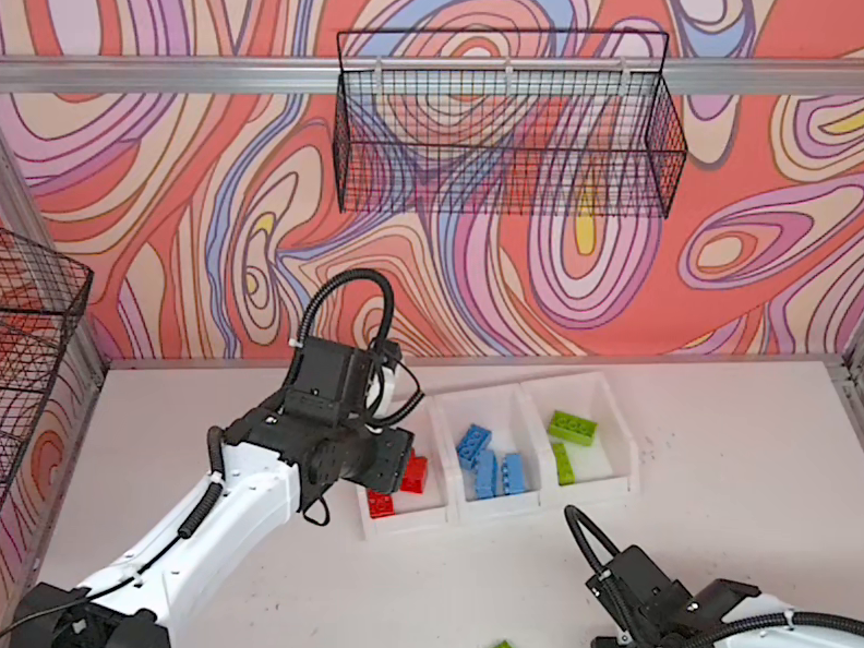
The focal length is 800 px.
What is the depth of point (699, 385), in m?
1.236
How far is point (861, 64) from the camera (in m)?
0.931
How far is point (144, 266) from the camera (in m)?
1.142
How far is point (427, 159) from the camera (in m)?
1.046
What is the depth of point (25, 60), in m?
0.909
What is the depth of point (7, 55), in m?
0.912
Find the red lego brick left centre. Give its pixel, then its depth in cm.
(417, 468), 109.4 cm
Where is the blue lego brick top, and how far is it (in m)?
(472, 440), 1.106 m
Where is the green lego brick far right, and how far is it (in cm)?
(565, 427), 113.0 cm
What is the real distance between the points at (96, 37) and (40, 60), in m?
0.072
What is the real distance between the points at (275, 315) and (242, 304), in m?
0.050
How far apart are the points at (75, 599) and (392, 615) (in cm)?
58.2
